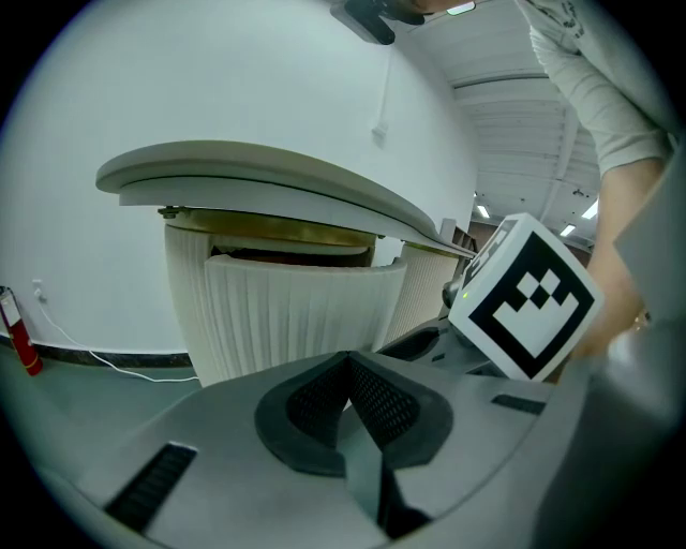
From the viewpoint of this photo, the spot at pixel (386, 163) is 81 cm away.
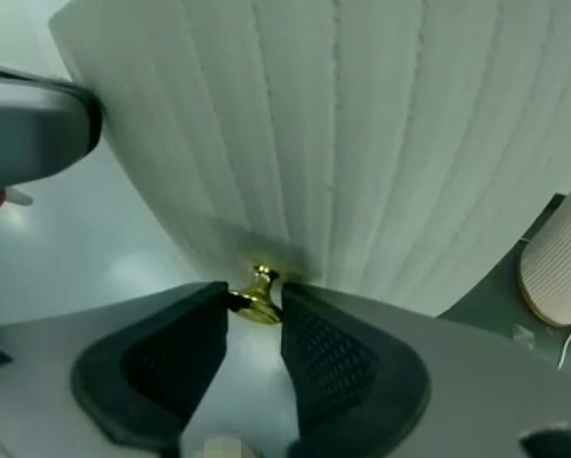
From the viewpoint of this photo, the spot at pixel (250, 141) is 7 cm away.
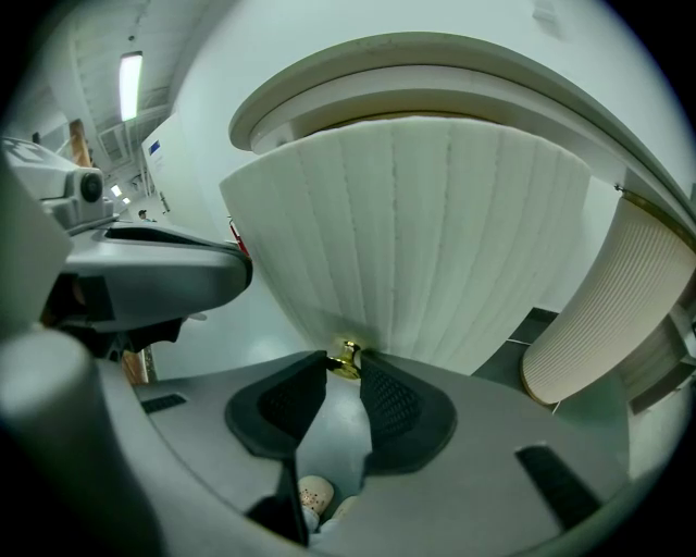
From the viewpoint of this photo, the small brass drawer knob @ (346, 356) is 10 cm away.
